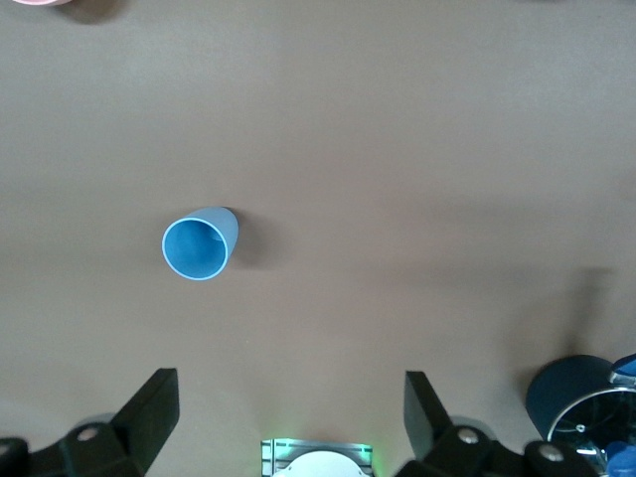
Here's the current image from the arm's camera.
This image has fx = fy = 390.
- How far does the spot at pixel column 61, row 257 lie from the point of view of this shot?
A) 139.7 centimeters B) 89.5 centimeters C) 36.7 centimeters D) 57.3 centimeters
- D
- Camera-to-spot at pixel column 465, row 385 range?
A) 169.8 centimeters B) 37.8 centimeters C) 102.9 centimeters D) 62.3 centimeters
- D
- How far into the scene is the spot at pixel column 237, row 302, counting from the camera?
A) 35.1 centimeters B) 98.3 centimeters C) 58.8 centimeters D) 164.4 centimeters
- C
